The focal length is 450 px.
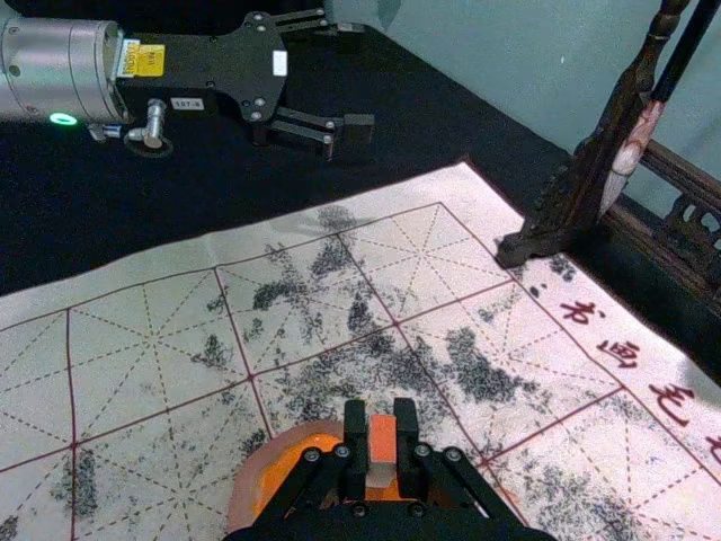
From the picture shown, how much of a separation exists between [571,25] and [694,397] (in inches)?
12.87

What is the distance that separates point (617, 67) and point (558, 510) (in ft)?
1.141

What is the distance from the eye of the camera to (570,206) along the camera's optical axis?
30.5 centimetres

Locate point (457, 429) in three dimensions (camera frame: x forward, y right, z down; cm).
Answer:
(24.3, 5.5, 8.8)

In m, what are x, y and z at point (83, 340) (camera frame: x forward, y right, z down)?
(0.280, -0.174, 0.045)

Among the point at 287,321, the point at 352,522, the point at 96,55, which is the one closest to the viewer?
the point at 352,522

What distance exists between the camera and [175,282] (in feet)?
1.037

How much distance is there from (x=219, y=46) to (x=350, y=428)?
231 mm

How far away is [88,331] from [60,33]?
17.5 centimetres

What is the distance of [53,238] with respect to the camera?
1.132 ft

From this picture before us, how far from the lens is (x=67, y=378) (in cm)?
26.3

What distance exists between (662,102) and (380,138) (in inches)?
10.70

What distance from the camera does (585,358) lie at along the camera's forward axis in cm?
27.5

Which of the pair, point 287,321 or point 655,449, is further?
point 287,321

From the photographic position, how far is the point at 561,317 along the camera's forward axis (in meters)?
0.296

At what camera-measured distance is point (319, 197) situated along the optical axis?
0.386 metres

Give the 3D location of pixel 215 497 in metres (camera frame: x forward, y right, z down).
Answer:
(0.219, -0.071, 0.113)

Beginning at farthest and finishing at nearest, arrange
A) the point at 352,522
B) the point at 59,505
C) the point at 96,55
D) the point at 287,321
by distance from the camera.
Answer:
the point at 287,321 → the point at 96,55 → the point at 59,505 → the point at 352,522

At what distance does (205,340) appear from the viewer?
28.3 centimetres

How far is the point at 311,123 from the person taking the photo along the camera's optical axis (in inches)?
9.85

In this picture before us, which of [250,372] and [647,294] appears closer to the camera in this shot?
[250,372]

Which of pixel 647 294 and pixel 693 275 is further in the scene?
pixel 647 294

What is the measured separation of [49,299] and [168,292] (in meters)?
0.081
